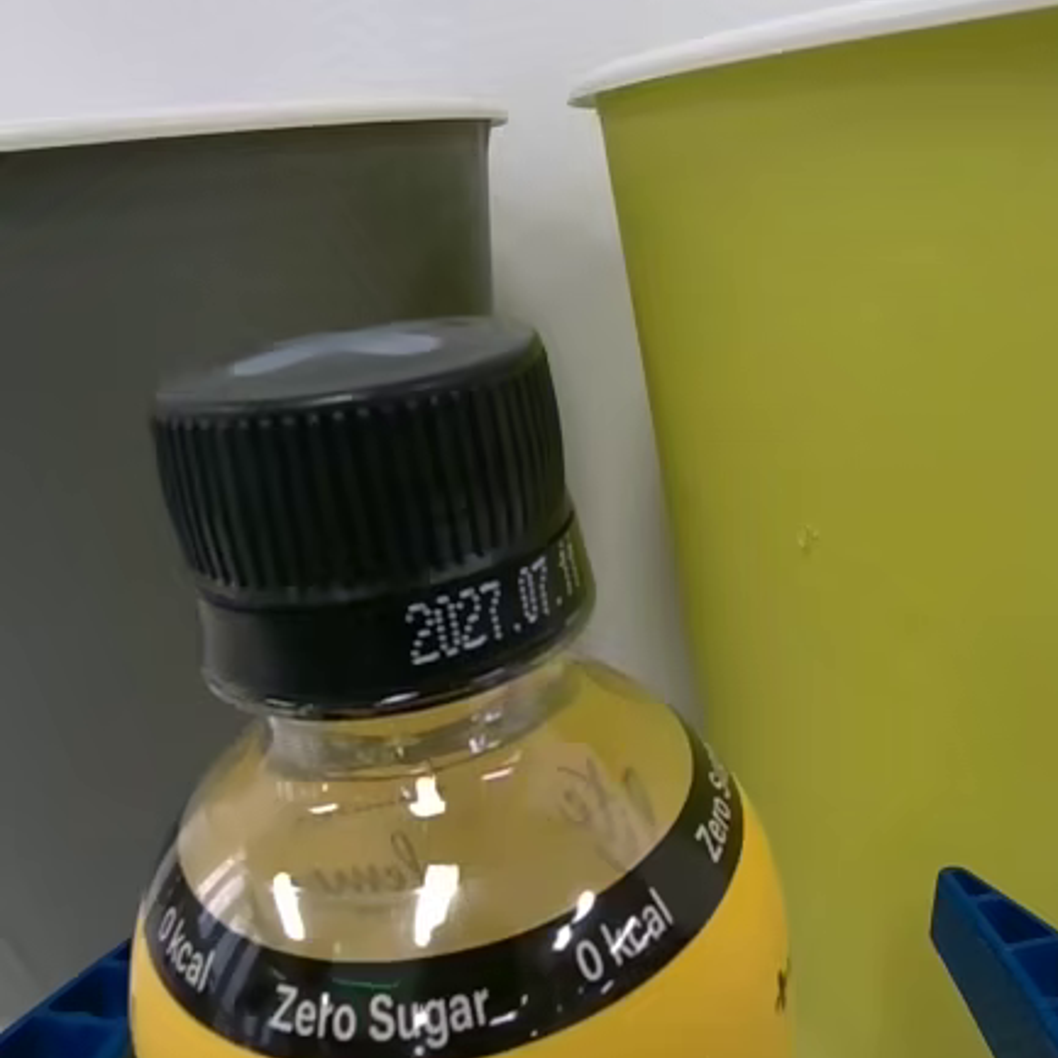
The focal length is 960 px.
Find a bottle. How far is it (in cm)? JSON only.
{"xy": [465, 1003], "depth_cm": 6.9}
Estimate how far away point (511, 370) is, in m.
0.068
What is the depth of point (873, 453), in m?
0.133
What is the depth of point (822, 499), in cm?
14.4
